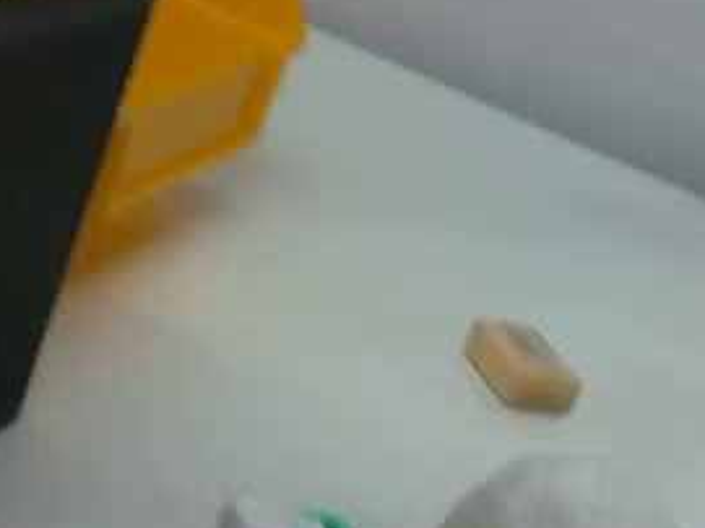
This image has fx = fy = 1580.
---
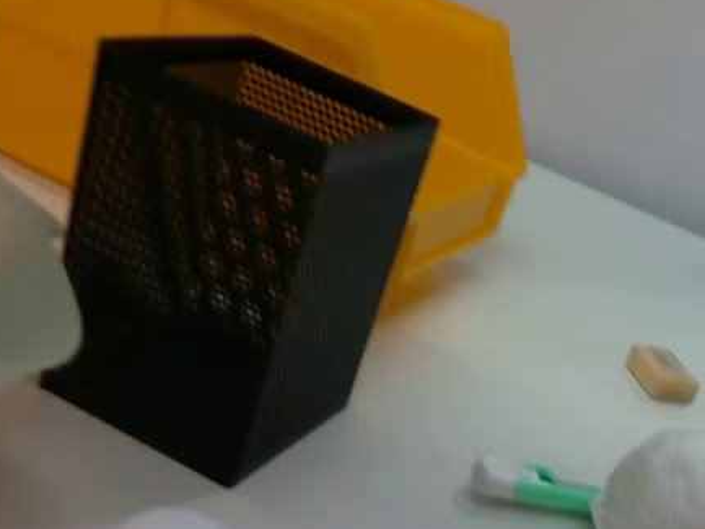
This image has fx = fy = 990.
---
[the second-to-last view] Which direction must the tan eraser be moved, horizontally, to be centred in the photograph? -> Left
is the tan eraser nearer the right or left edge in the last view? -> Right
